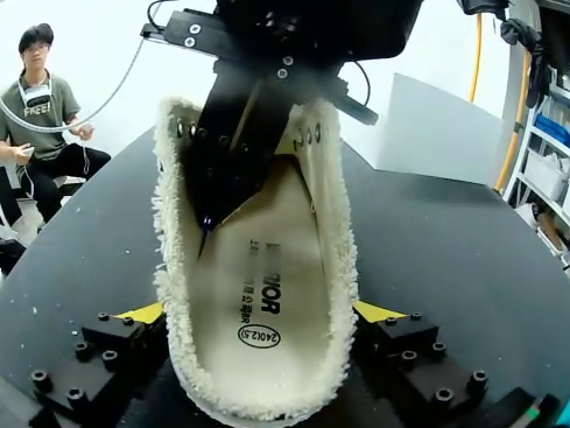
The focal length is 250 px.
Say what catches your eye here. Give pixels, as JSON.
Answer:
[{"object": "fleecy collar", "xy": [337, 232]}]

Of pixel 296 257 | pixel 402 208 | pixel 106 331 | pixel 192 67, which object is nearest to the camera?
pixel 106 331

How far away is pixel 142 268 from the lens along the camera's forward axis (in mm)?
140

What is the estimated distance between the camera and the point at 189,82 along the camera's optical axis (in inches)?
50.09

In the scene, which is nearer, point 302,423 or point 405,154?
point 302,423

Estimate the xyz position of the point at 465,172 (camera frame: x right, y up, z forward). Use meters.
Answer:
(0.331, 0.076, 0.353)

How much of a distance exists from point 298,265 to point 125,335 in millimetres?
92

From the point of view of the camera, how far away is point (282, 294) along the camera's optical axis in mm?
113

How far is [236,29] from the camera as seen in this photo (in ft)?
0.280

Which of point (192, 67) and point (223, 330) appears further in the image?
point (192, 67)

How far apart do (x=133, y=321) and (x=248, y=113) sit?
0.107 metres

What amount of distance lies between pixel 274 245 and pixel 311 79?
92mm

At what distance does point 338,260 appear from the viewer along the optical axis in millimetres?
93

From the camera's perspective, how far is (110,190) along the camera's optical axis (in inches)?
8.52

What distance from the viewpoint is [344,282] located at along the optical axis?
0.090 metres

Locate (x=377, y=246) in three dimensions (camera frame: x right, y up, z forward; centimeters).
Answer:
(7.5, -2.6, 19.0)

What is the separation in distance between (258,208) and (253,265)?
46 mm

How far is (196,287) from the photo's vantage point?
4.25 inches
